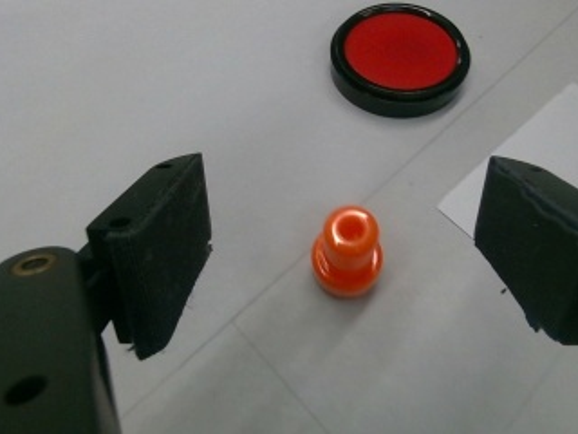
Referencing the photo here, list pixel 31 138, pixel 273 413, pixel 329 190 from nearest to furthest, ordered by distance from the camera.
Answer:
pixel 273 413 < pixel 329 190 < pixel 31 138

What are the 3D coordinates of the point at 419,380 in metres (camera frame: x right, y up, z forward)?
(0.046, -0.057, 0.133)

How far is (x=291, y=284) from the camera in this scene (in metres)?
0.152

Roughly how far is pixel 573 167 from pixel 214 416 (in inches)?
7.09

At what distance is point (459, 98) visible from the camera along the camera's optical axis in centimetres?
18.8

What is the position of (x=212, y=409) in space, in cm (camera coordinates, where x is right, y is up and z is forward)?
(-2.6, -6.5, 13.4)

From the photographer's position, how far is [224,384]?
13.7 cm

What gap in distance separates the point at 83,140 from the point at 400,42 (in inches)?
6.29

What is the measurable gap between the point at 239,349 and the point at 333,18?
183mm

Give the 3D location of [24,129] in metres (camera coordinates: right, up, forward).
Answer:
(-0.126, 0.042, 0.196)

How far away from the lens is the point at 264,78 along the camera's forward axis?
0.202m

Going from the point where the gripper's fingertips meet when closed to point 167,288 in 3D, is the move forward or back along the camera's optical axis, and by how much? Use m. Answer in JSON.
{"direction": "back", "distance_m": 0.020}

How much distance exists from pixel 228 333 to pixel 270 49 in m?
0.149

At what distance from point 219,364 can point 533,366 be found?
0.111 m

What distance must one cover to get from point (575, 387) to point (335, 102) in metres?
0.153

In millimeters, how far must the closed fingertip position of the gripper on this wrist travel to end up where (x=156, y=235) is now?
47

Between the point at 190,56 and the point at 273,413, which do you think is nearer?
the point at 273,413

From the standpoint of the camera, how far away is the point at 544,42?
20.2 centimetres

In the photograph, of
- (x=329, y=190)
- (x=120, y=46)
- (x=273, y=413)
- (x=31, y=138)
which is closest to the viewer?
(x=273, y=413)

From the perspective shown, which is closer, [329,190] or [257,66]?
[329,190]

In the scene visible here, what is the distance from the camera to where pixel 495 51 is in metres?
0.201

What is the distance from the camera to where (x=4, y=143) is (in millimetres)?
193

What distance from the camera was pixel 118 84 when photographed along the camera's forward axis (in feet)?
0.677

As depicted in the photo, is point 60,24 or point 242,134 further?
point 60,24

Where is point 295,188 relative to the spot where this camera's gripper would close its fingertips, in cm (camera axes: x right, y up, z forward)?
(-1.0, 0.8, 6.4)

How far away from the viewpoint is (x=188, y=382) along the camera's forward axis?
0.455 feet

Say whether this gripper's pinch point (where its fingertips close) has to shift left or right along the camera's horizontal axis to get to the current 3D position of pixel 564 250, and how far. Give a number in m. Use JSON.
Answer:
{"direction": "right", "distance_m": 0.042}
